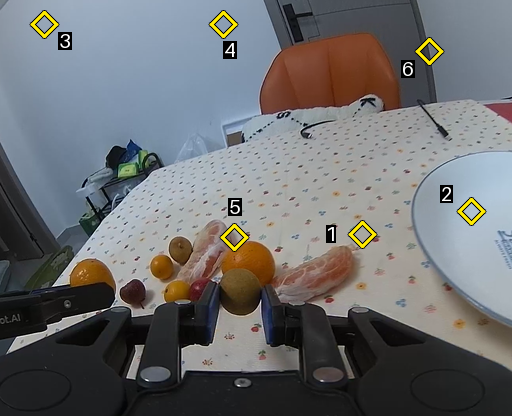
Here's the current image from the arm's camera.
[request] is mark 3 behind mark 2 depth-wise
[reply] Yes.
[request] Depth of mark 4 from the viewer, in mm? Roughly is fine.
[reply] 1482
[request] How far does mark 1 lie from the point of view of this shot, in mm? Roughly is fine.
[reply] 250
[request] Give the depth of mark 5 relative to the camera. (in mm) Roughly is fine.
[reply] 311
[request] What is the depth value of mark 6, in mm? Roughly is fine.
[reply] 1348
